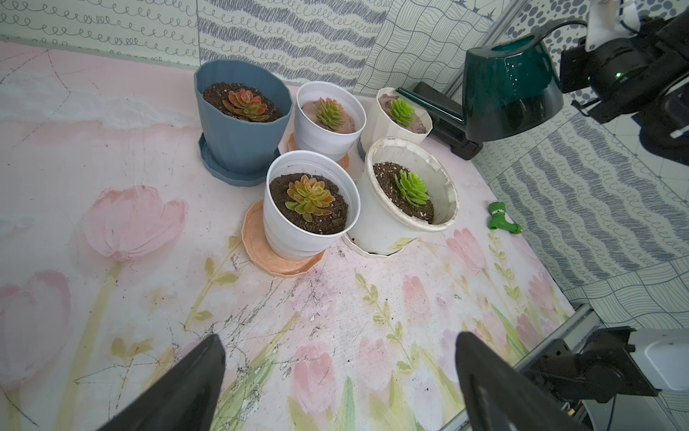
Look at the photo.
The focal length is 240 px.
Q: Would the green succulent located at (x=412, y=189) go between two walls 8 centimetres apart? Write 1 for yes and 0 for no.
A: 1
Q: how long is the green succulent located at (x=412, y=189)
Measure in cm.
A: 6.2 centimetres.
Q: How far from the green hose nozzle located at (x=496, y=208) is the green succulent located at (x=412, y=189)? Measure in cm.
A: 40.4 centimetres.
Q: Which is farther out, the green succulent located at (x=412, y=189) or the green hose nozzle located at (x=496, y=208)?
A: The green hose nozzle.
